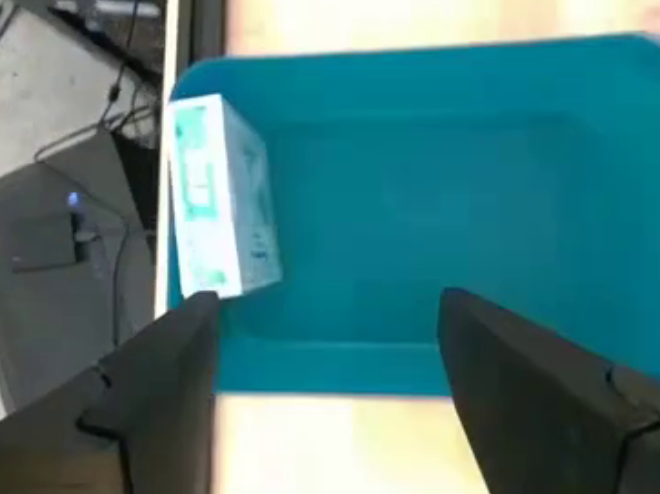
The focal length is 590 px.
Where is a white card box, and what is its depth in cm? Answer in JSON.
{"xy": [220, 200], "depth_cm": 19.4}
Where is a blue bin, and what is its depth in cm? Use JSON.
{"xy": [466, 200], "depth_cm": 27.0}
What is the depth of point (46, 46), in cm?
123.8
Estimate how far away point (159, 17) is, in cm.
68.8
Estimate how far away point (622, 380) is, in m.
0.068
